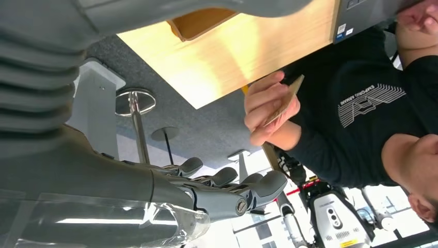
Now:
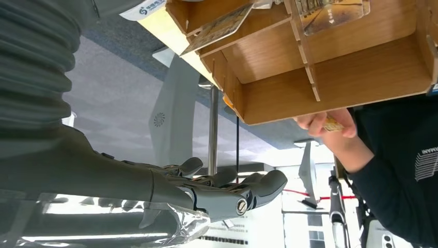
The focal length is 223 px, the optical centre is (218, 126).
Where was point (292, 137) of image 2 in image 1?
[225, 152]
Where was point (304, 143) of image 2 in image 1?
[238, 156]
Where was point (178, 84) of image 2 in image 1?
[91, 111]
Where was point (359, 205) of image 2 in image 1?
[301, 191]
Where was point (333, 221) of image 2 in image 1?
[284, 214]
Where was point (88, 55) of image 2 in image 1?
out of view
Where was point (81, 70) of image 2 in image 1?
out of view
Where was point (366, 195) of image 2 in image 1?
[311, 156]
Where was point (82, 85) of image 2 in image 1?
out of view
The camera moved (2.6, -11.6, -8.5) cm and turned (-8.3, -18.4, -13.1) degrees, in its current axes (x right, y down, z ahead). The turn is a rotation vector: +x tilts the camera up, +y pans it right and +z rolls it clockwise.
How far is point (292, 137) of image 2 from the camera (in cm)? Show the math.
In image 1: (225, 152)
Lens distortion: small
With the camera's turn undone = (225, 152) rotated by (8.3, 18.4, 13.1) degrees = (296, 130)
Parallax in y = 130 - 137 = -7 px, too small to triangulate
Estimated depth: about 345.6 cm
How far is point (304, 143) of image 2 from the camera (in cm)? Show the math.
In image 1: (238, 156)
Lens distortion: small
With the camera's turn undone = (238, 156) rotated by (8.3, 18.4, 13.1) degrees = (310, 137)
Parallax in x = 310 - 304 = 6 px, too small to triangulate
Estimated depth: about 368.4 cm
